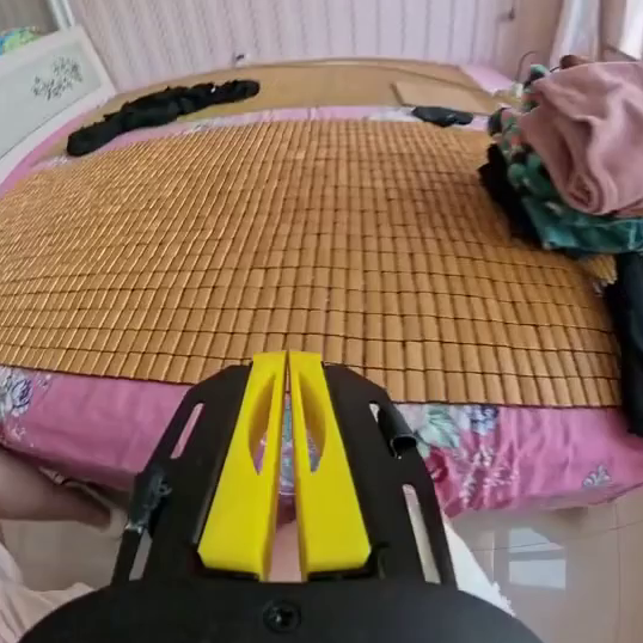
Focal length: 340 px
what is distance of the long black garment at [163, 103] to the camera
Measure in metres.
0.996m
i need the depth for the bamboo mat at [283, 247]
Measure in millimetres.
506mm
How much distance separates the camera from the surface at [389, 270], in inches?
18.4in
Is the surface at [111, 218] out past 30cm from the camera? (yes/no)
yes
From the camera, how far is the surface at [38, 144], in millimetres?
1072mm
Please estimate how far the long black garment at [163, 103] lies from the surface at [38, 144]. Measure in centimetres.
70.3cm
